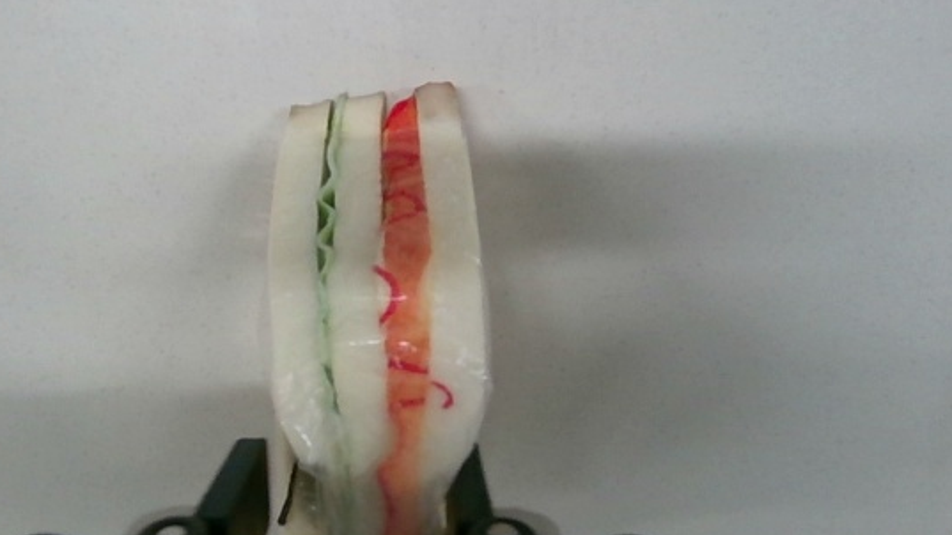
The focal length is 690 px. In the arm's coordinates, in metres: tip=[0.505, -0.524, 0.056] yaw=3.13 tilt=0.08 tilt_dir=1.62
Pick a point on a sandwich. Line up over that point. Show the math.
Sandwich: pixel (378, 332)
Spot straight below the gripper: (359, 473)
Gap right in the picture ≈ 0.007 m
Gap up in the picture ≈ 0.042 m
Picture right, in the arm's axes = (cos(yaw), sin(yaw)) = (cos(3.13), sin(3.13)) = (-1.000, 0.012)
Picture up, in the arm's axes = (-sin(yaw), cos(yaw)) = (-0.012, -1.000)
Move = gap right × picture right + gap up × picture up = 0.007 × (-1.000, 0.012) + 0.042 × (-0.012, -1.000) = (-0.008, -0.042) m
Goal = tip + move = (0.505, -0.524) + (-0.008, -0.042) = (0.497, -0.566) m
Length of the move = √((-0.008)² + (-0.042)²) = 0.043 m
Lined up to begin with (within 0.02 m)? 0.043 ≥ 0.02, so no
